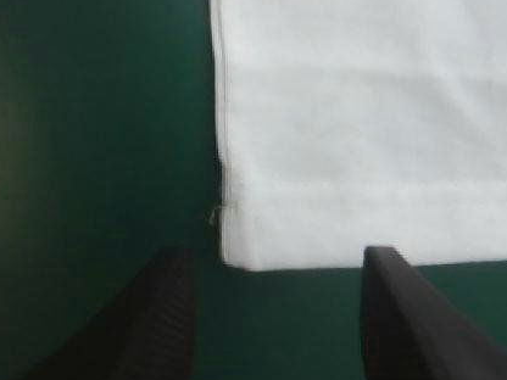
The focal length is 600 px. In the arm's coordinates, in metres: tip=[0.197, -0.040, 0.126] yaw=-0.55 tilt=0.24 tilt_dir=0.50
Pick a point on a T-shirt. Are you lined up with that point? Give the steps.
T-shirt: pixel (428, 51)
Going straight down, the gripper lands at: (257, 208)
Offset right in the picture ≈ 0.053 m
Offset up in the picture ≈ 0.044 m
Picture right, in the arm's axes = (cos(yaw), sin(yaw)) = (cos(-0.55), sin(-0.55)) = (0.853, -0.523)
Picture up, in the arm's axes = (-sin(yaw), cos(yaw)) = (0.523, 0.853)
Move = offset right × picture right + offset up × picture up = 0.053 × (0.853, -0.523) + 0.044 × (0.523, 0.853) = (0.068, 0.010) m
Goal = tip + move = (0.197, -0.040) + (0.068, 0.010) = (0.265, -0.030) m
Distance to move = √(0.068² + 0.010²) = 0.069 m
Lined up (within 0.02 m)? 0.069 ≥ 0.02, so no
